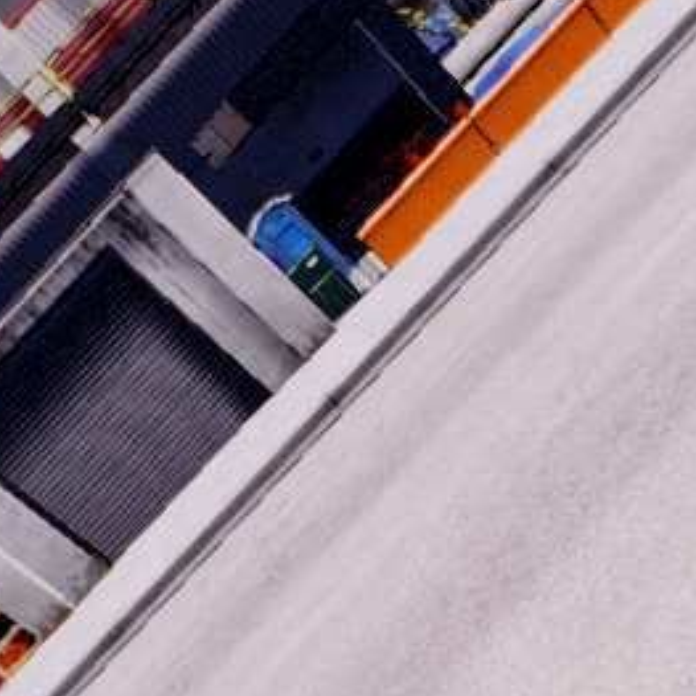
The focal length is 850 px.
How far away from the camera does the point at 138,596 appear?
13.2 m

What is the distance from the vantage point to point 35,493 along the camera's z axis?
17562 mm

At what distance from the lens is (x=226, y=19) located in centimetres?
2493

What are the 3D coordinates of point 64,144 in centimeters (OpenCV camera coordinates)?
(-765, -536, 2432)

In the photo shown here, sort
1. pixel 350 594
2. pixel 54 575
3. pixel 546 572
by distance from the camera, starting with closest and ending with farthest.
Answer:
pixel 546 572
pixel 350 594
pixel 54 575

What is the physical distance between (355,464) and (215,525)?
12.6 ft

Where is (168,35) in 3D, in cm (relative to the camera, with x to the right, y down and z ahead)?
(-483, -830, 2458)

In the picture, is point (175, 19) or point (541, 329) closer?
point (541, 329)

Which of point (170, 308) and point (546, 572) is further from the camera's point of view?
point (170, 308)

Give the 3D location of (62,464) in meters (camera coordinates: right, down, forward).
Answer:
(-5.87, 2.50, 17.60)

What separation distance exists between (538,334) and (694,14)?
309 inches

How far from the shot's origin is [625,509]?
510 centimetres

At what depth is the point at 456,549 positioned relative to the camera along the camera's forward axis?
649cm

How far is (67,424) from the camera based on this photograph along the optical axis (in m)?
17.6

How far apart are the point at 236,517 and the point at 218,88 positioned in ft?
51.1

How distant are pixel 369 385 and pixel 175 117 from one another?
14.7 m

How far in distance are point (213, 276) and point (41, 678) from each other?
8.20 m

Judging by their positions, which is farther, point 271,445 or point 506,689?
point 271,445

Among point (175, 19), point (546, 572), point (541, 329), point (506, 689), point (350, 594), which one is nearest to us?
point (506, 689)

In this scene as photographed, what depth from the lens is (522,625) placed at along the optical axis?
499 cm

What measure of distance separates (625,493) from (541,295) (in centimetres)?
474

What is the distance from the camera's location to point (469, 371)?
31.6ft

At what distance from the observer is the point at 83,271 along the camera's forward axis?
17.1 meters
